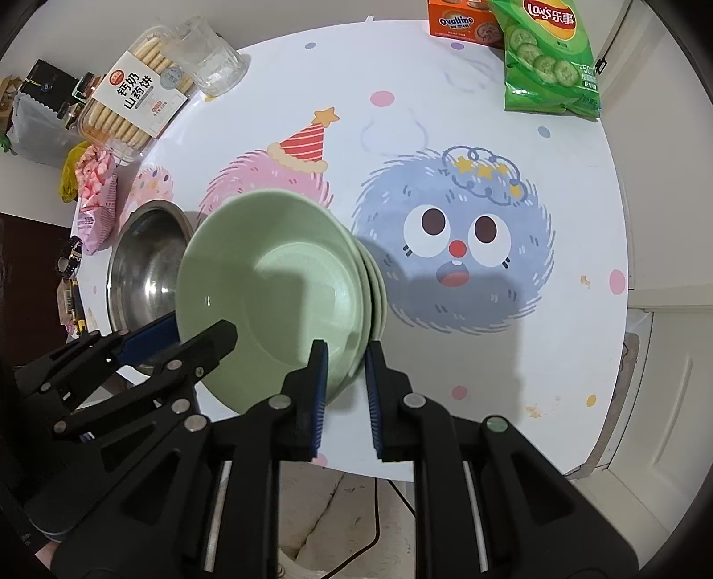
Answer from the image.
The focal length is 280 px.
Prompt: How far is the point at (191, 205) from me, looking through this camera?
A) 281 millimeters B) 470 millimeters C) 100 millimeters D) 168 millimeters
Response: A

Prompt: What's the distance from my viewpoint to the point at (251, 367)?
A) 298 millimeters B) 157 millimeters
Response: B

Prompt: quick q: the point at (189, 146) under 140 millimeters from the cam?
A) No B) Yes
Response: A

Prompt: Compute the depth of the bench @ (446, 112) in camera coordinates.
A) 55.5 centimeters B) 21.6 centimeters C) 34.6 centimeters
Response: B

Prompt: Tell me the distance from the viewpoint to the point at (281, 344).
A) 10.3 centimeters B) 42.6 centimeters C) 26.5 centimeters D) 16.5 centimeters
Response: D

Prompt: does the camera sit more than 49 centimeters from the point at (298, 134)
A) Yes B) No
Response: B

